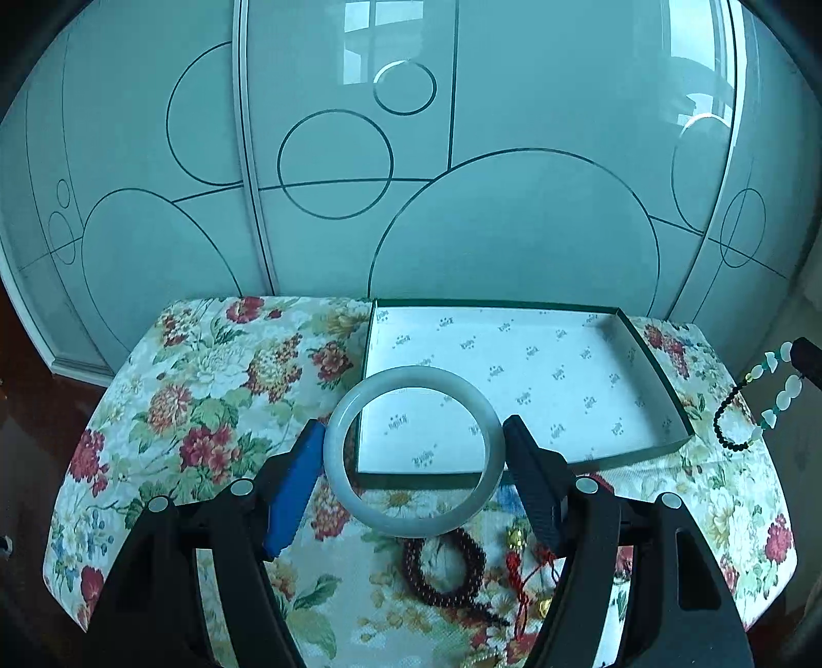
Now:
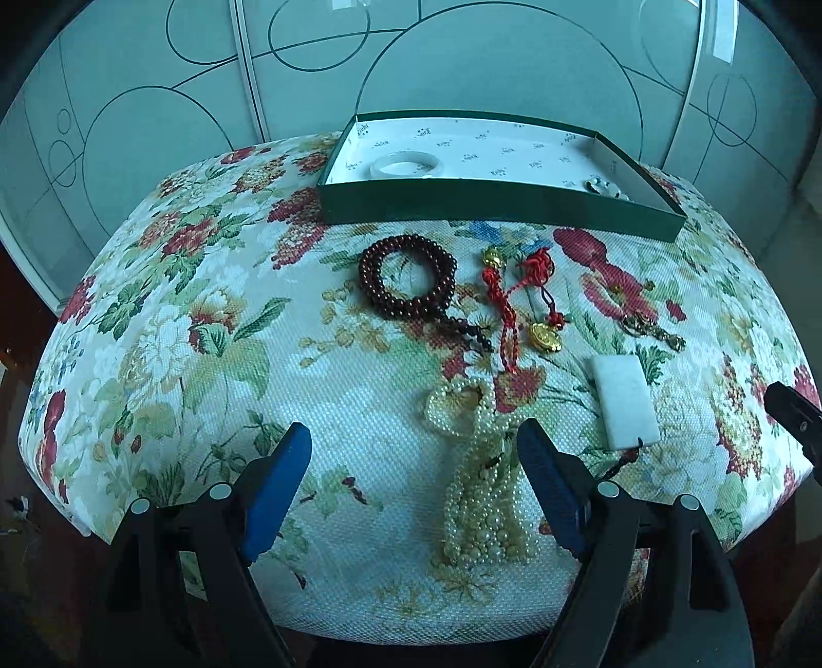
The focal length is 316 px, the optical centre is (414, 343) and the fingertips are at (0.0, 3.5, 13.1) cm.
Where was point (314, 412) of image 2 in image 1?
out of view
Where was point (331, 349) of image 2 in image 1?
[384, 628]
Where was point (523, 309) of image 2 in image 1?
[535, 586]
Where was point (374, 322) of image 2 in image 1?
[417, 607]
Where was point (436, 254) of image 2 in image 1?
[468, 545]
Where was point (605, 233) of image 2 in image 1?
[615, 470]
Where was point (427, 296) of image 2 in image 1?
[460, 590]
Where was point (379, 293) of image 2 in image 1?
[421, 586]
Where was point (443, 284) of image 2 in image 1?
[473, 576]
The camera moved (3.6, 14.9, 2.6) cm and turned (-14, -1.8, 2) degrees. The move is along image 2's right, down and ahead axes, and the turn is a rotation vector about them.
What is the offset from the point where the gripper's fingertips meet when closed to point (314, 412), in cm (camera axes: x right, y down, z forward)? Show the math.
In image 1: out of view, so can't triangulate
Estimated depth ≈ 14.4 cm
Right of the camera ≈ -4.8 cm
Down from the camera ≈ 3.3 cm
From the fingertips = (right, down, depth) − fingertips = (-4.8, 3.3, 14.4) − (0.0, 3.5, 13.1) = (-4.8, -0.2, 1.3) cm
Between the fingers? maybe
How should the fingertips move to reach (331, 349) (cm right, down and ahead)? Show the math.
In image 1: (384, 628)
Lens distortion: too large to triangulate
Estimated depth ≈ 16.4 cm
Right of the camera ≈ -4.5 cm
Down from the camera ≈ 0.3 cm
From the fingertips = (right, down, depth) − fingertips = (-4.5, 0.3, 16.4) − (0.0, 3.5, 13.1) = (-4.5, -3.2, 3.3) cm
Between the fingers? no
